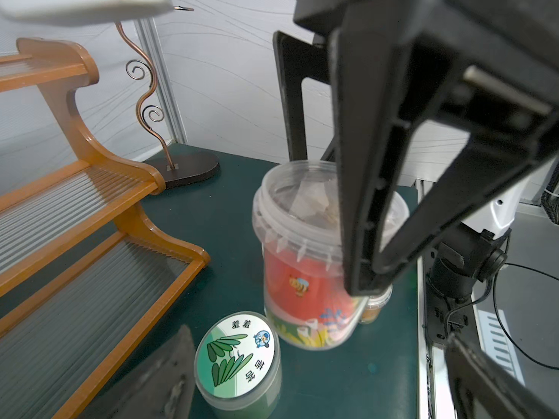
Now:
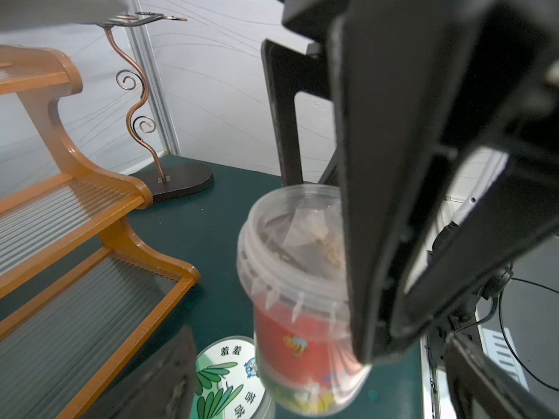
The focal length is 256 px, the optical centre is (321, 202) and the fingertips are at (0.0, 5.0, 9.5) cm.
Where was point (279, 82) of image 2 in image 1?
[288, 69]
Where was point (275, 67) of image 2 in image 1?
[285, 56]
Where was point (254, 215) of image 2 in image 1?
[266, 183]
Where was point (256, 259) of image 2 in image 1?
[269, 214]
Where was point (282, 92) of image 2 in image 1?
[291, 78]
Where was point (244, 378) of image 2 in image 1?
[253, 348]
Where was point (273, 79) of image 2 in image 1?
[284, 66]
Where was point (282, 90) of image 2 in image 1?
[291, 76]
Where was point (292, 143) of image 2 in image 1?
[299, 122]
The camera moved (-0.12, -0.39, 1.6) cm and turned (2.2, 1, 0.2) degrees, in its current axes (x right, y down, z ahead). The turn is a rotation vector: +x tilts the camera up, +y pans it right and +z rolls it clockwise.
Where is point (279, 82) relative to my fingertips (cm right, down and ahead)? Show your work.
Match in image 1: (288, 69)
Lens distortion: small
Corrected for the turn = (288, 69) rotated by (-2.2, -1, -0.2) degrees = (284, 81)
Shift in x = 284 − 279 = 5 px, too small to triangulate
Depth ≈ 10.7 cm
Right of the camera ≈ -1.7 cm
Down from the camera ≈ -4.7 cm
From the fingertips = (right, down, depth) − fingertips = (-1.7, -4.7, 10.7) − (0.0, 5.0, 9.5) = (-1.7, -9.7, 1.2) cm
Is that point where the fingertips would close? no
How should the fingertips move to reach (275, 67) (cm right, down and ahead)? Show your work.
Match in image 1: (285, 56)
Lens distortion: small
Corrected for the turn = (285, 56) rotated by (-2.2, -1, -0.2) degrees = (281, 69)
Shift in x = 281 − 275 = 6 px, too small to triangulate
Depth ≈ 10.4 cm
Right of the camera ≈ -1.9 cm
Down from the camera ≈ -5.1 cm
From the fingertips = (right, down, depth) − fingertips = (-1.9, -5.1, 10.4) − (0.0, 5.0, 9.5) = (-1.9, -10.1, 0.9) cm
Is that point where the fingertips would close? no
